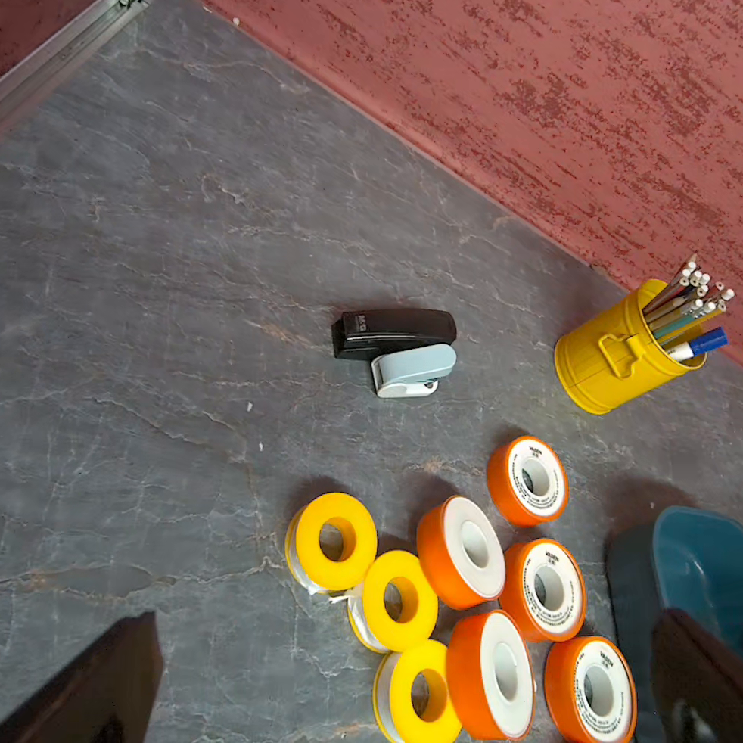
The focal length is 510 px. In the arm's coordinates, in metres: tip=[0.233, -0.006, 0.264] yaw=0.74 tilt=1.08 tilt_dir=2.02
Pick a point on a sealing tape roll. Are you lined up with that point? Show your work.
Sealing tape roll: at (459, 546)
Spot straight below the gripper: (184, 664)
Gap right in the image ~ 0.164 m
Gap up in the image ~ 0.068 m
Image right, in the arm's axes = (cos(yaw), sin(yaw)) = (cos(0.74), sin(0.74)) = (0.738, 0.674)
Image up, in the arm's axes = (-sin(yaw), cos(yaw)) = (-0.674, 0.738)
Move = gap right * image right + gap up * image up = 0.164 * (0.738, 0.674) + 0.068 * (-0.674, 0.738) = (0.075, 0.161) m
New position = tip + move = (0.233, -0.006) + (0.075, 0.161) = (0.308, 0.155) m
Distance to move = sqrt(0.075**2 + 0.161**2) = 0.178 m
Lined up (within 0.02 m)? 0.178 >= 0.02, so no
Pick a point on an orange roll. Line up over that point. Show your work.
Orange roll: at (545, 596)
Spot straight below the gripper: (184, 664)
Gap right in the image ~ 0.278 m
Gap up in the image ~ 0.048 m
Image right, in the arm's axes = (cos(yaw), sin(yaw)) = (cos(0.74), sin(0.74)) = (0.738, 0.674)
Image up, in the arm's axes = (-sin(yaw), cos(yaw)) = (-0.674, 0.738)
Move = gap right * image right + gap up * image up = 0.278 * (0.738, 0.674) + 0.048 * (-0.674, 0.738) = (0.173, 0.223) m
New position = tip + move = (0.233, -0.006) + (0.173, 0.223) = (0.406, 0.217) m
Distance to move = sqrt(0.173**2 + 0.223**2) = 0.282 m
Lined up already (within 0.02 m)? 0.282 >= 0.02, so no
